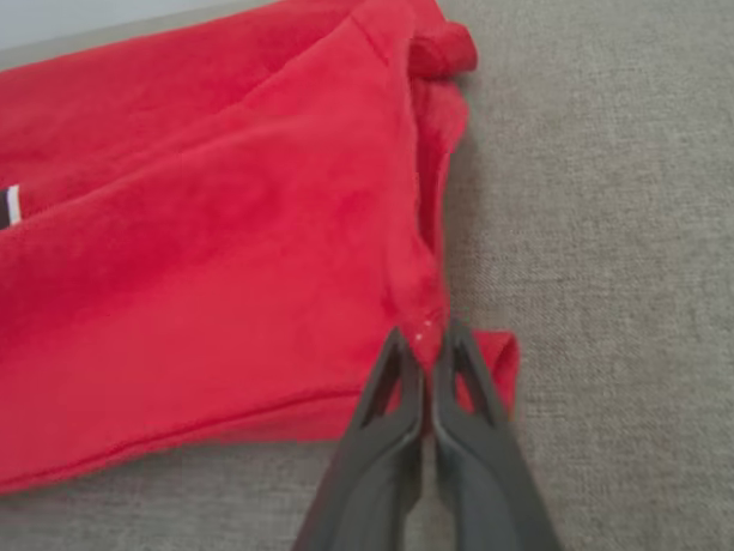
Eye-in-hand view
The camera sees pixel (729, 146) at a depth of 15.5 cm.
The camera is separated from pixel (570, 195) by 16.0 cm.
Pixel (666, 460) has a depth from the camera of 11.1 cm.
Pixel (671, 76) has a depth from the camera of 18.2 cm.
Of pixel (632, 356) and pixel (96, 266), the lower depth value goes to pixel (632, 356).
Pixel (687, 238) appears at a camera distance of 13.9 cm.
